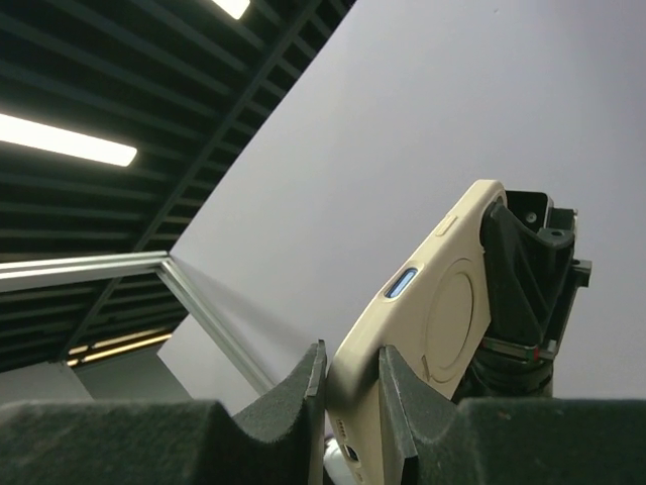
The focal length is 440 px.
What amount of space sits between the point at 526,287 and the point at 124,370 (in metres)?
3.731

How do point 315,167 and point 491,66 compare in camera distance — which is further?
point 315,167

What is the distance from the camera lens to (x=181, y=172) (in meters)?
2.726

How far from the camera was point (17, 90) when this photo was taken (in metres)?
1.824

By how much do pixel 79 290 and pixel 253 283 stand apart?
2317 millimetres

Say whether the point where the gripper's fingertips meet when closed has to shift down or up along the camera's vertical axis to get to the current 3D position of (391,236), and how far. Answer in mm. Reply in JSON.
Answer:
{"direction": "up", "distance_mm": 38}

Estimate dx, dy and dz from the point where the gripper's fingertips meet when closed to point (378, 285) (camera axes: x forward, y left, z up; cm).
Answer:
(62.4, -8.8, -4.8)

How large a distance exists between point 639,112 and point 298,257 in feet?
1.958

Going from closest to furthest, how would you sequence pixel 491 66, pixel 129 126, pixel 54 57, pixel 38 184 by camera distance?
pixel 491 66
pixel 54 57
pixel 38 184
pixel 129 126

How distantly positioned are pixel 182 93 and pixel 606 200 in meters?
2.201

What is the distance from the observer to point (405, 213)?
0.744m

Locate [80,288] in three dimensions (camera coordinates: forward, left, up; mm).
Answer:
(2768, 1463, -279)

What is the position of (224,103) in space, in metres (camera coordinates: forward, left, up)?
(2.600, 0.563, 0.803)

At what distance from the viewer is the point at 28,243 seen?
231.7 centimetres

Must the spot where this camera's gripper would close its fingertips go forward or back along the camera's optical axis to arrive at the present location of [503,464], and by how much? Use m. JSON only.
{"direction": "back", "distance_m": 0.114}

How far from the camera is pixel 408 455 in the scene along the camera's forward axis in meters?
0.060

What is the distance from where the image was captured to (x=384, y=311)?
0.478ft

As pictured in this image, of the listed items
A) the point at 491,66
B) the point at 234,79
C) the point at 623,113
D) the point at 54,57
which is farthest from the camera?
the point at 234,79

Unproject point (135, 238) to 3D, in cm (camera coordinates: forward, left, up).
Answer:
(283.6, 116.1, 2.1)

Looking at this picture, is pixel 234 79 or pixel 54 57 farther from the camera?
pixel 234 79

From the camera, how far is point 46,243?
2.398m

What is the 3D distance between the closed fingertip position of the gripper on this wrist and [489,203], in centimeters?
10.7

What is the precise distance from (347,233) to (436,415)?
71.8 cm

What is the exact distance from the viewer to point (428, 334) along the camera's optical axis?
0.546 ft

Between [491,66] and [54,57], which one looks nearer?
[491,66]

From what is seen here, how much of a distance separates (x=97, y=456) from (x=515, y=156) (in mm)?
722

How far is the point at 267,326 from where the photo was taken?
0.875 m
